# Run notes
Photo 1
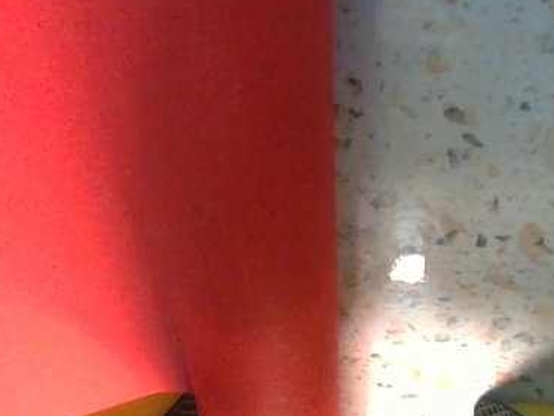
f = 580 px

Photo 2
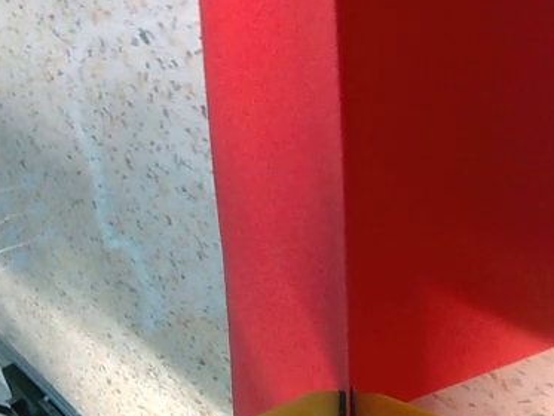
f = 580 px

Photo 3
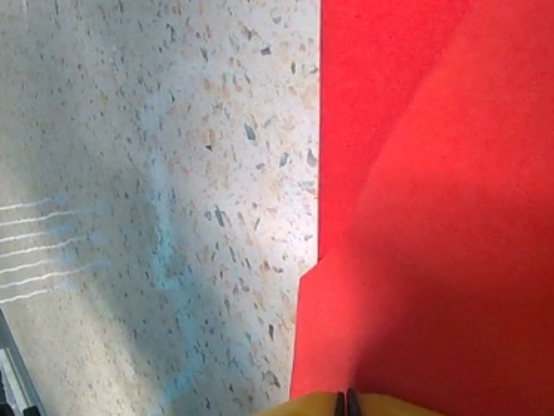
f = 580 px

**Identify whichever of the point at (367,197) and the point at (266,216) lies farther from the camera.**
The point at (266,216)

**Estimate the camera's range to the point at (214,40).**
Approx. 4.9 inches

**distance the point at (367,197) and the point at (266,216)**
Approx. 1.5 inches

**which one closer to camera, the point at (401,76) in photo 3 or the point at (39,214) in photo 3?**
The point at (401,76) in photo 3

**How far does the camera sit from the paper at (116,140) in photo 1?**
Approx. 3.4 inches

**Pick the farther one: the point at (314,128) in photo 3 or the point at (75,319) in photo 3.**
The point at (75,319) in photo 3

